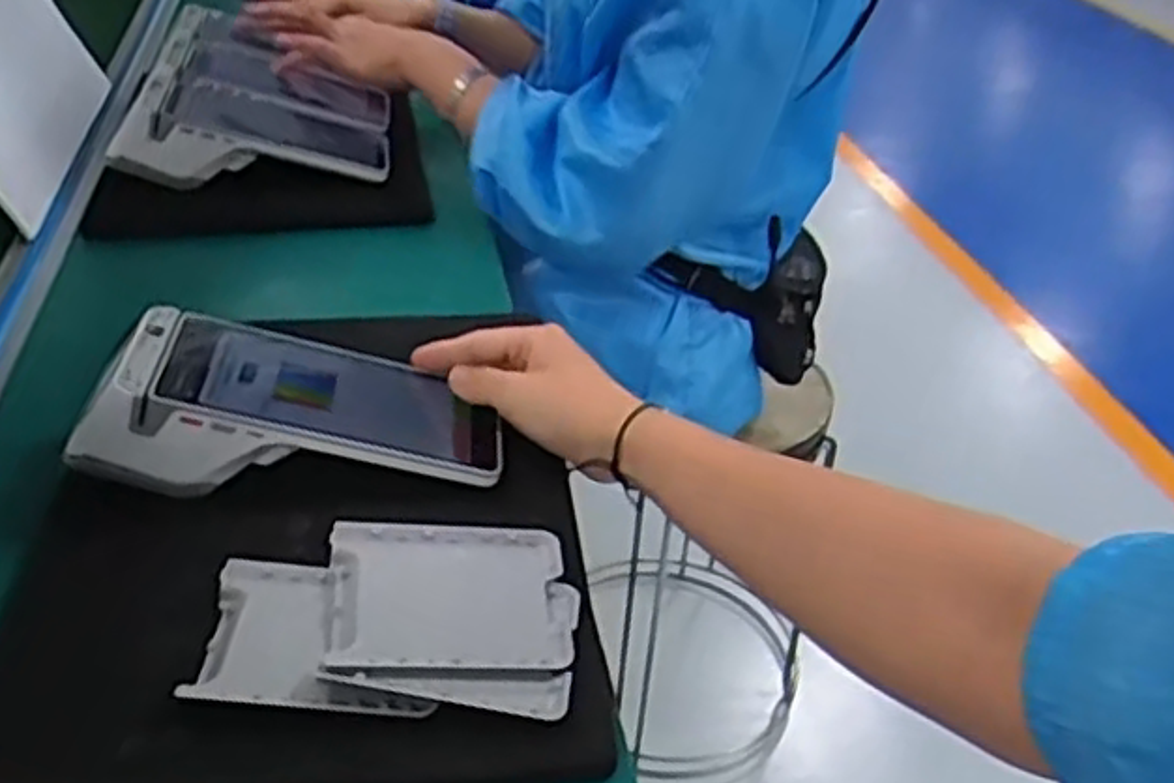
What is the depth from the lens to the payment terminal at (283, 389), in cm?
54.8
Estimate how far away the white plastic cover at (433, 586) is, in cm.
46.6
